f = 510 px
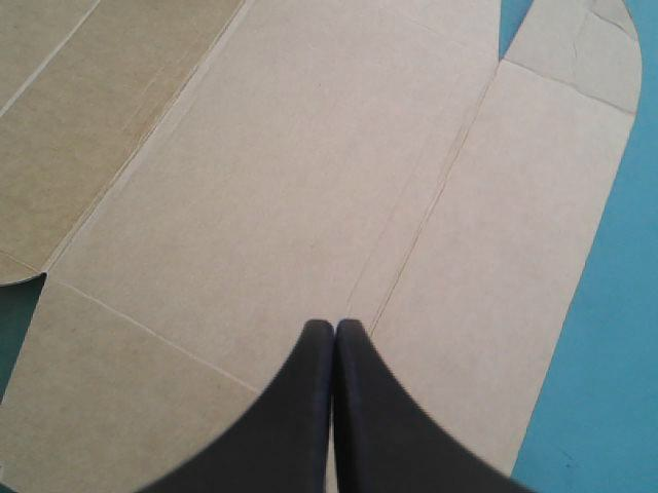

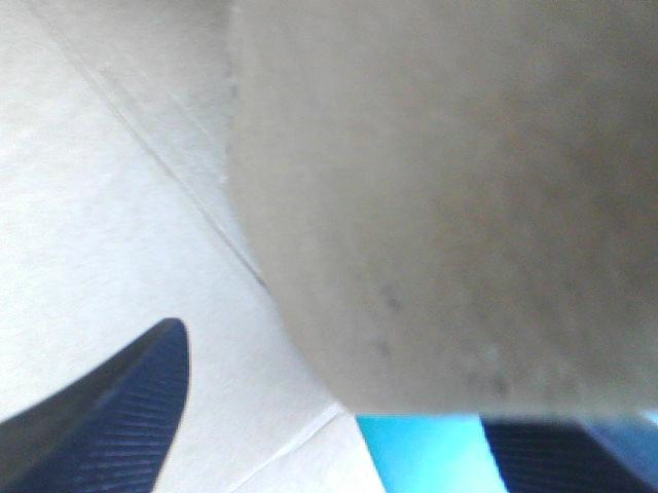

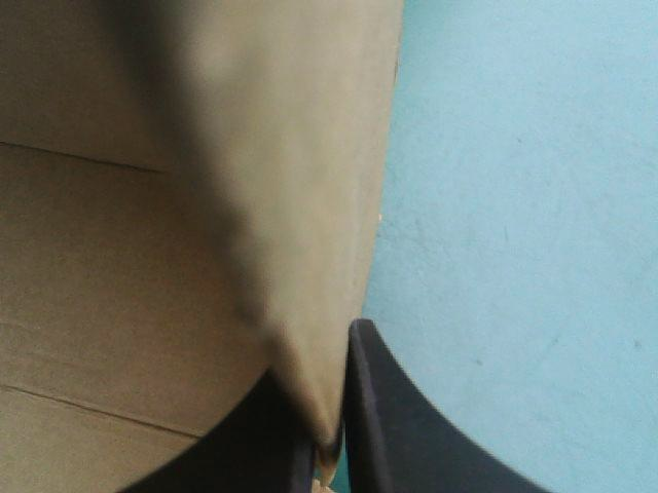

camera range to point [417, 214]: 0.254 m.
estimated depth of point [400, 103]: 0.277 m.
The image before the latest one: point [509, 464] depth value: 0.103 m.
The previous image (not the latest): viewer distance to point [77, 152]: 0.235 m.
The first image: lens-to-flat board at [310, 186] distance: 0.327 m.
